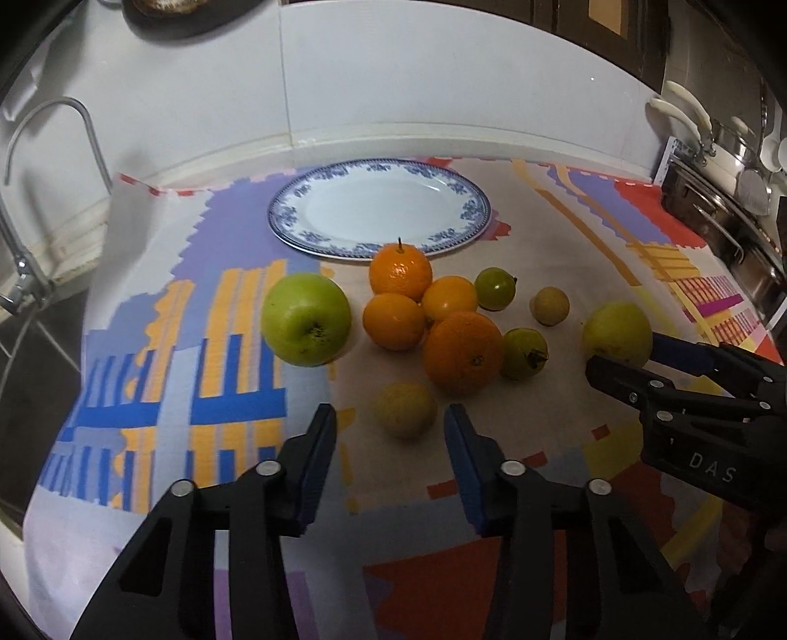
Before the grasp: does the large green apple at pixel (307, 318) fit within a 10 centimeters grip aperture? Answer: Yes
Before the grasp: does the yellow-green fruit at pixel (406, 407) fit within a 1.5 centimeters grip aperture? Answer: No
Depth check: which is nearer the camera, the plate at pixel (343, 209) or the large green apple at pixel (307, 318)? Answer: large green apple
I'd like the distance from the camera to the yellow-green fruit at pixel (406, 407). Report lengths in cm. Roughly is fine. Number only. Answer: 13
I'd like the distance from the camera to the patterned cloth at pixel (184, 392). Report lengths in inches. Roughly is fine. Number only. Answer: 6
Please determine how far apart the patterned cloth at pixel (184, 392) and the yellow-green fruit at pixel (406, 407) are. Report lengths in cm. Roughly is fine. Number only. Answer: 14
